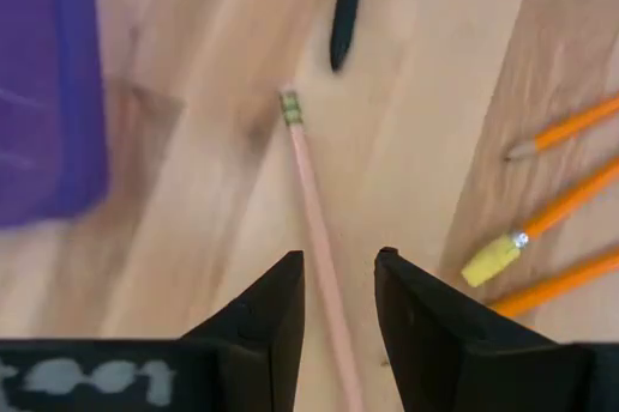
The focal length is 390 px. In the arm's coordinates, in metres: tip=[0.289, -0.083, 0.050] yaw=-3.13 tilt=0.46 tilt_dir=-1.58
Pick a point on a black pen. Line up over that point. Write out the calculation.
Black pen: pixel (346, 11)
Where the gripper would land: (329, 259)
Error right in the picture ≈ 0.008 m
Error up in the picture ≈ 0.112 m
Picture right, in the arm's axes = (cos(yaw), sin(yaw)) = (cos(-3.13), sin(-3.13)) = (-1.000, -0.012)
Picture up, in the arm's axes = (-sin(yaw), cos(yaw)) = (0.012, -1.000)
Move = error right × picture right + error up × picture up = 0.008 × (-1.000, -0.012) + 0.112 × (0.012, -1.000) = (-0.007, -0.112) m
Goal = tip + move = (0.289, -0.083) + (-0.007, -0.112) = (0.282, -0.195) m
Distance to move = √((-0.007)² + (-0.112)²) = 0.112 m
Lined up to begin with (within 0.02 m)? 0.112 ≥ 0.02, so no
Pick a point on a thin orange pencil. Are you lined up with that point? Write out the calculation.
Thin orange pencil: pixel (498, 255)
Where the gripper would land: (329, 259)
Error right in the picture ≈ 0.073 m
Error up in the picture ≈ 0.002 m
Picture right, in the arm's axes = (cos(yaw), sin(yaw)) = (cos(-3.13), sin(-3.13)) = (-1.000, -0.012)
Picture up, in the arm's axes = (-sin(yaw), cos(yaw)) = (0.012, -1.000)
Move = error right × picture right + error up × picture up = 0.073 × (-1.000, -0.012) + 0.002 × (0.012, -1.000) = (-0.073, -0.003) m
Goal = tip + move = (0.289, -0.083) + (-0.073, -0.003) = (0.216, -0.086) m
Distance to move = √((-0.073)² + (-0.003)²) = 0.073 m
Lined up (within 0.02 m)? 0.073 ≥ 0.02, so no
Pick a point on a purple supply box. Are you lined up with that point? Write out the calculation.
Purple supply box: pixel (14, 164)
Where the gripper would land: (329, 259)
Error right in the picture ≈ -0.142 m
Error up in the picture ≈ 0.043 m
Picture right, in the arm's axes = (cos(yaw), sin(yaw)) = (cos(-3.13), sin(-3.13)) = (-1.000, -0.012)
Picture up, in the arm's axes = (-sin(yaw), cos(yaw)) = (0.012, -1.000)
Move = error right × picture right + error up × picture up = -0.142 × (-1.000, -0.012) + 0.043 × (0.012, -1.000) = (0.143, -0.041) m
Goal = tip + move = (0.289, -0.083) + (0.143, -0.041) = (0.432, -0.124) m
Distance to move = √(0.143² + (-0.041)²) = 0.149 m
Lined up (within 0.02 m)? 0.149 ≥ 0.02, so no
